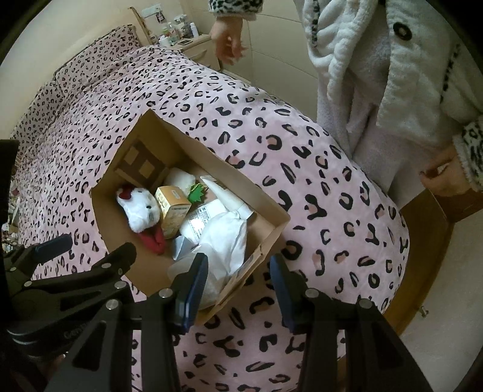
From where the picture was taken, the white plush toy is about 23.9cm away.
Measured from the camera, the farther of the small yellow carton and the pink leopard-print blanket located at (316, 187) is the pink leopard-print blanket.
The longest side of the small yellow carton is approximately 7.9cm.
From the lens, the white bag is about 24.5cm away.
